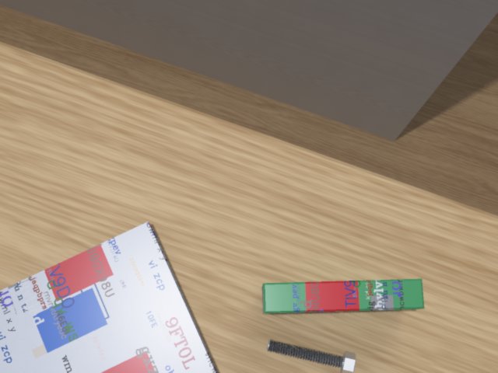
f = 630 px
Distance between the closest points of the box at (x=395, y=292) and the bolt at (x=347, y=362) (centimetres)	1.2 cm
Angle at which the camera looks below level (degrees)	78 deg
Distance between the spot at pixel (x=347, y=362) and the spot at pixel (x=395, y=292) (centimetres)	4.8 cm
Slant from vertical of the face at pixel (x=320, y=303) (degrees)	90 deg
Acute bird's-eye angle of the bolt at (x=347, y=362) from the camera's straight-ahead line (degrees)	75 deg
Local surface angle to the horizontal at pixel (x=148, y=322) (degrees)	0 deg
